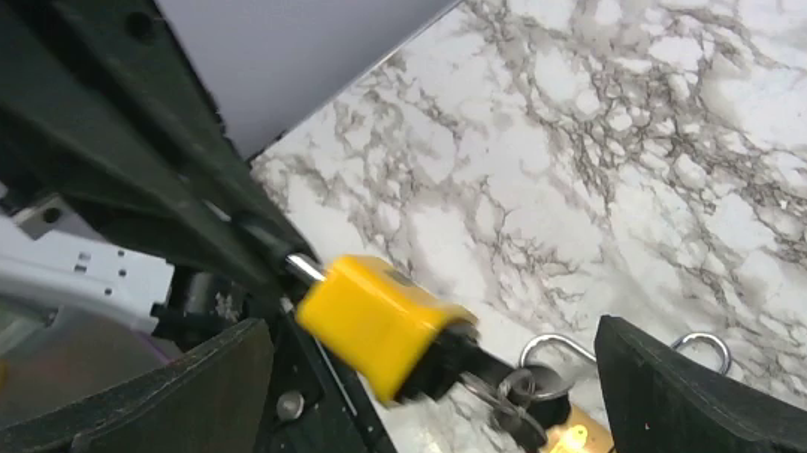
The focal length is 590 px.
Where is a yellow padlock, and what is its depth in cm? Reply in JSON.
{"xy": [365, 311], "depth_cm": 14.5}
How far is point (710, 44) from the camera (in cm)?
59.1
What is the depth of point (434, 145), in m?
0.660
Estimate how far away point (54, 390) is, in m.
0.701
